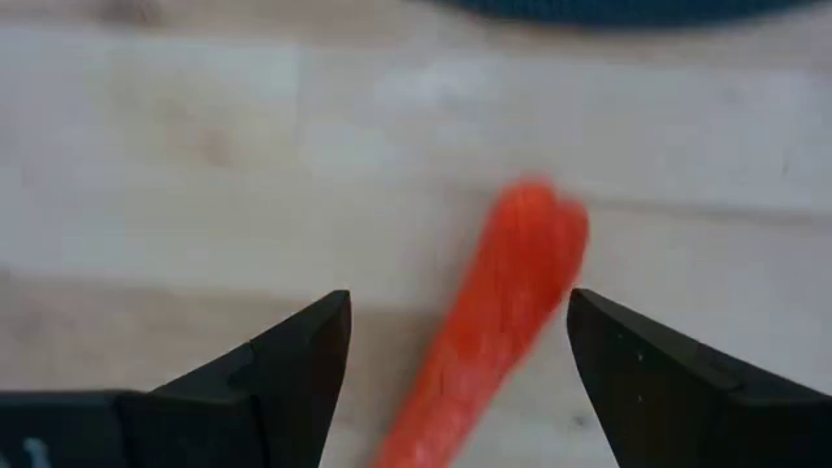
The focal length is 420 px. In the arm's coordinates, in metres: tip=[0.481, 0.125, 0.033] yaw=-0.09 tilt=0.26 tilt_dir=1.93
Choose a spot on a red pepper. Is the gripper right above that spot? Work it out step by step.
Red pepper: at (510, 312)
Going straight down, the gripper lands at: (464, 280)
Offset right in the picture ≈ 0.015 m
Offset up in the picture ≈ -0.010 m
Picture right, in the arm's axes = (cos(yaw), sin(yaw)) = (cos(-0.09), sin(-0.09)) = (0.996, -0.090)
Picture up, in the arm's axes = (-sin(yaw), cos(yaw)) = (0.090, 0.996)
Move = offset right · picture right + offset up · picture up = 0.015 · (0.996, -0.090) + (-0.010) · (0.090, 0.996) = (0.014, -0.011) m
New position = tip + move = (0.481, 0.125) + (0.014, -0.011) = (0.495, 0.114) m
Length of the move = √(0.014² + (-0.011)²) = 0.018 m
Lined up (within 0.02 m)? 0.018 < 0.02, so yes
